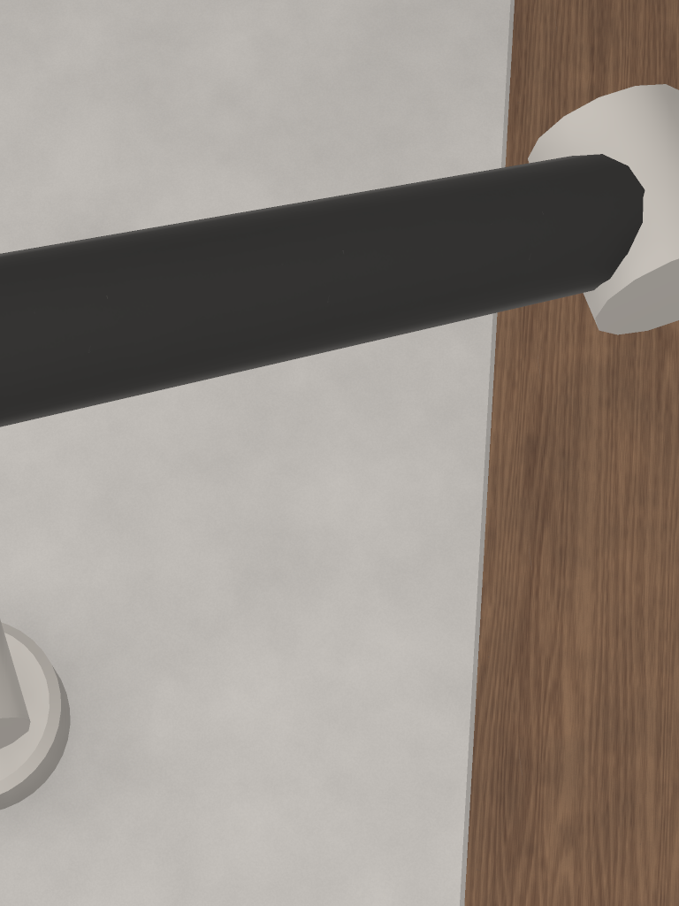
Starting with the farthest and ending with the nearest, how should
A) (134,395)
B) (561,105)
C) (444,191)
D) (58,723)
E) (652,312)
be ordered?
1. (561,105)
2. (58,723)
3. (652,312)
4. (444,191)
5. (134,395)

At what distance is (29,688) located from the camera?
2.499 ft

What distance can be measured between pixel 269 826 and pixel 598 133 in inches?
12.56

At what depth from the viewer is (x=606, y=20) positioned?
1.862 meters

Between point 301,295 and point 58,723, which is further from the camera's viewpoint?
point 58,723

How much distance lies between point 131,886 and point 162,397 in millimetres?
208

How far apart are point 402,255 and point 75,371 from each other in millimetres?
109

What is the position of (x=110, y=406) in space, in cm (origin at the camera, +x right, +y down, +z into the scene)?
(-9.9, -2.0, 83.9)

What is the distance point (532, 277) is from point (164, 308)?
13.2cm

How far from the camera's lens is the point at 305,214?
53.9 cm

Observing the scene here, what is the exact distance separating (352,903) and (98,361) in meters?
0.349

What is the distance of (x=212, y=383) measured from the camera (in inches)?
33.15

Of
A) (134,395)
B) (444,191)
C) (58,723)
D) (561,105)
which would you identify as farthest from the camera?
(561,105)

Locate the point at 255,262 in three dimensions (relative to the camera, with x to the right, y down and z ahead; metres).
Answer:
(-0.022, -0.051, 0.518)

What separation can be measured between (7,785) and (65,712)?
0.040m

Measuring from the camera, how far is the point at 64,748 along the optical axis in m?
0.785

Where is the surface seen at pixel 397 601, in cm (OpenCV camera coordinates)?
(2.4, 6.2, 80.9)

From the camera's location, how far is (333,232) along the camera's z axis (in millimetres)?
537

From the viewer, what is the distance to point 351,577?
813 mm

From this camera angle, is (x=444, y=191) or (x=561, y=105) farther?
(x=561, y=105)

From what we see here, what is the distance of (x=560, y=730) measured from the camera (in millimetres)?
1633

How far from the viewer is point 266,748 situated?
0.789 metres
